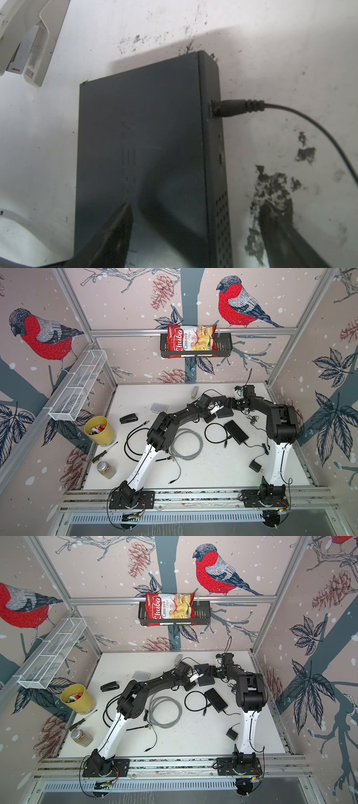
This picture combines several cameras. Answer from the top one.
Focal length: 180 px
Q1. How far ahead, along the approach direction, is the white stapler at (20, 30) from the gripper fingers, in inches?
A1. 5.2 inches.

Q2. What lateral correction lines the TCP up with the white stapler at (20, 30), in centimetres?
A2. About 17.2 centimetres left, I think.

